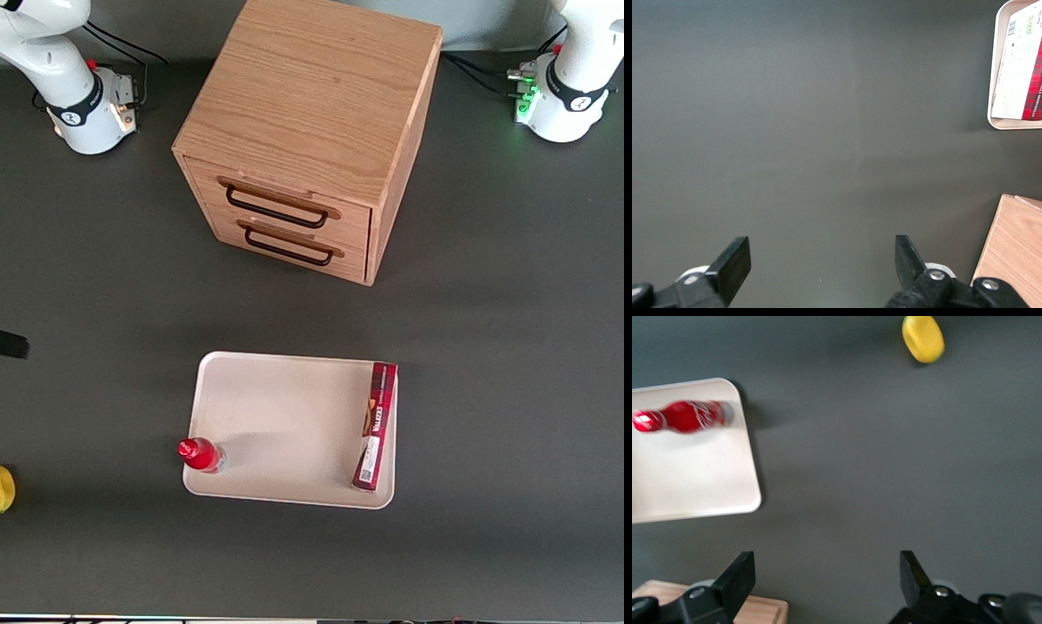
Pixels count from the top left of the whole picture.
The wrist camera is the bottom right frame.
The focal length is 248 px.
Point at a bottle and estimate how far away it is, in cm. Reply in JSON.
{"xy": [686, 416], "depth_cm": 35.3}
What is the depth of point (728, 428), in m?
0.477
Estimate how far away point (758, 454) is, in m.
0.489
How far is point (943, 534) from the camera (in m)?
0.520
